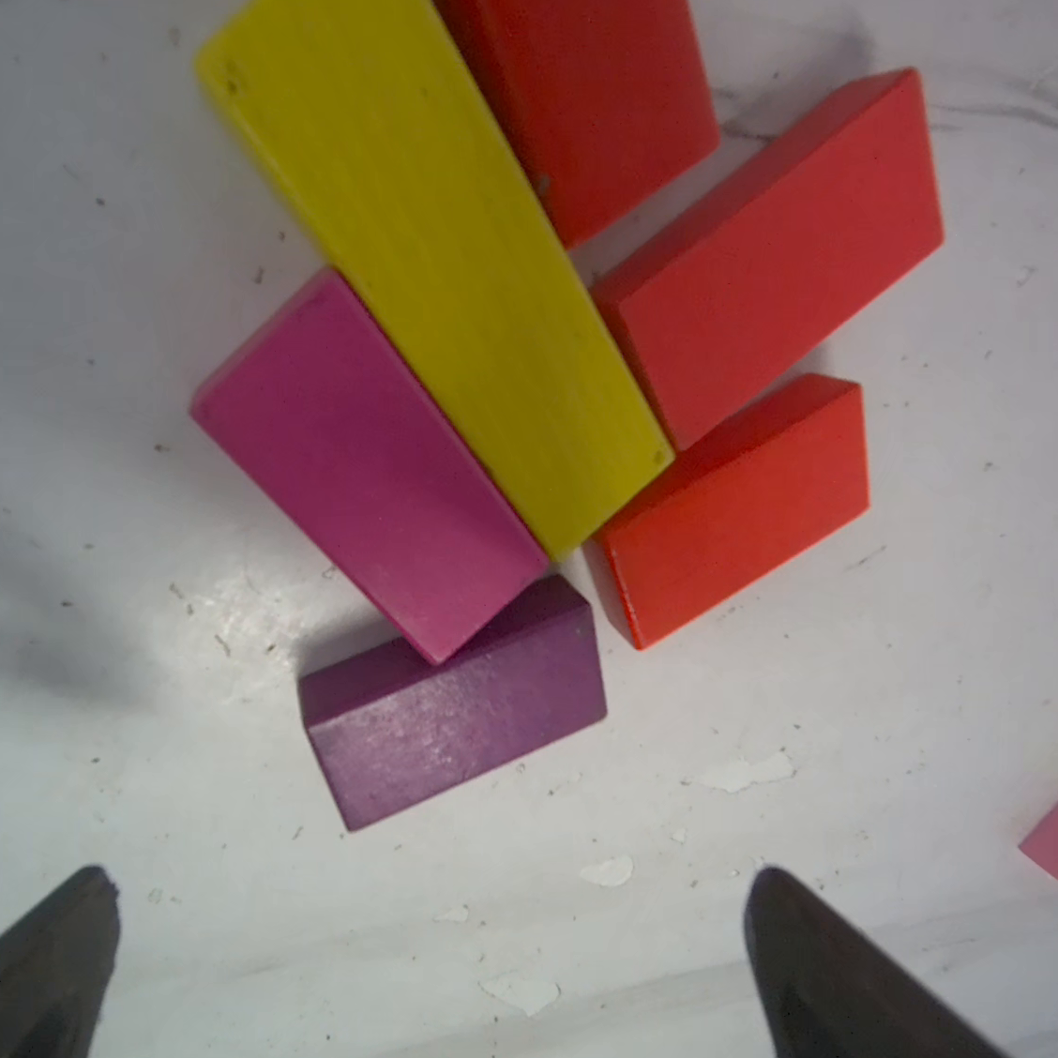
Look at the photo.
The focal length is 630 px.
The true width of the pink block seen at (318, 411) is 3 centimetres.
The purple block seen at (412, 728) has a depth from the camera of 12 centimetres.
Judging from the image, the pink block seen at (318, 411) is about 6 centimetres long.
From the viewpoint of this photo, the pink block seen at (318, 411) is 9 centimetres away.
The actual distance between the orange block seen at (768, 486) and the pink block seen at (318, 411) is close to 9 centimetres.
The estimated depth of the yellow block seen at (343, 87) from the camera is 8 centimetres.
